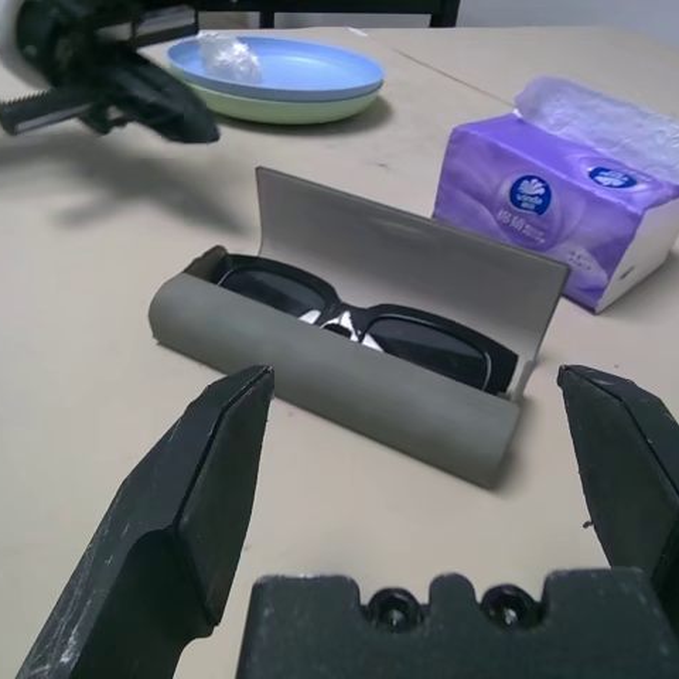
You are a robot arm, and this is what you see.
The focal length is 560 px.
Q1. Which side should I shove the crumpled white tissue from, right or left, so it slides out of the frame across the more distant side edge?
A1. Left

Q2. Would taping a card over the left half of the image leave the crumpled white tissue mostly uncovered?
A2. No

